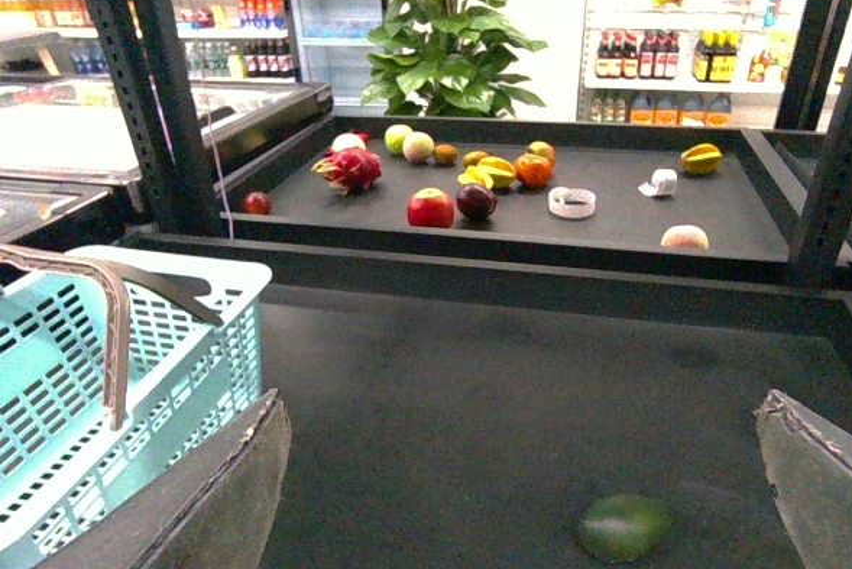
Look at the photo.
**Question:** how much left or right till im lined up with the handle
A: 0.27 m to the left
B: 0.27 m to the right
**Answer:** A

**Question:** If the hand keeps moving straight where it points, how far until the fingertips are level with the handle?
A: 0.29 m
B: 0.15 m
**Answer:** A

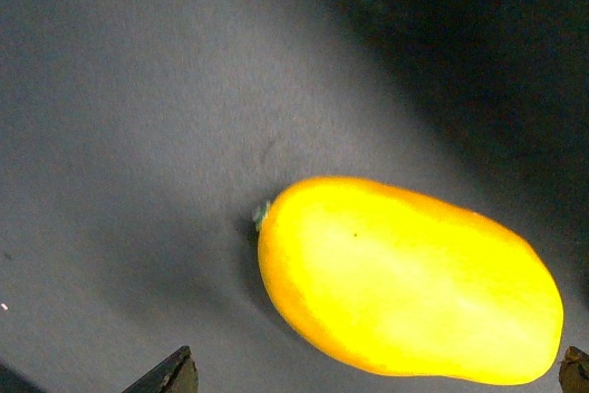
**Question:** how much left or right till im lined up with the smooth yellow-orange mango
A rough figure will do.
**Answer:** 0.01 m to the right

**Question:** If the hand keeps moving straight where it points, how far until the fingertips are level with the smooth yellow-orange mango?
A: 0.03 m
B: 0.05 m
**Answer:** A

